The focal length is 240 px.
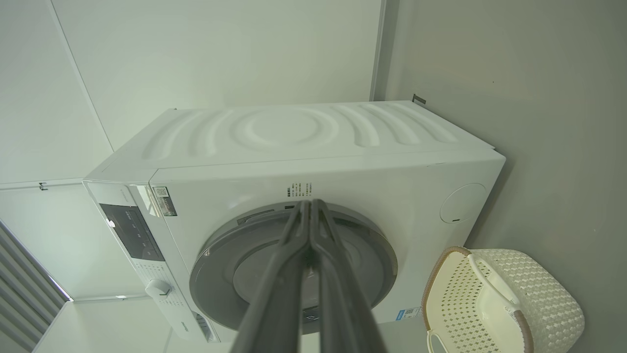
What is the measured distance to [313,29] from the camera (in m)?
0.76

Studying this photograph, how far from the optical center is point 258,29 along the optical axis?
0.74m

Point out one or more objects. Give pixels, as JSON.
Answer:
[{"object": "machine", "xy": [294, 132]}]

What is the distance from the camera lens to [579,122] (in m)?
0.29

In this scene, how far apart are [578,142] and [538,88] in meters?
0.10

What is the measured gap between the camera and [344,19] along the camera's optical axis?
0.76 m

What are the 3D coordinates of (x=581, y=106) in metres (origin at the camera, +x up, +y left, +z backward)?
(0.085, -0.337, -0.287)

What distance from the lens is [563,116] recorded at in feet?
1.02

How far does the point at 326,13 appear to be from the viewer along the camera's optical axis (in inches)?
29.28

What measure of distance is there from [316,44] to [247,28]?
0.22m

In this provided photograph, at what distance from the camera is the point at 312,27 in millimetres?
752

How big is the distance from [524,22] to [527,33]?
0.061 ft

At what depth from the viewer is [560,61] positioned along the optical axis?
0.31 m

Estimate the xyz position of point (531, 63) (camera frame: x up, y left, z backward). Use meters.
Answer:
(0.165, -0.326, -0.348)
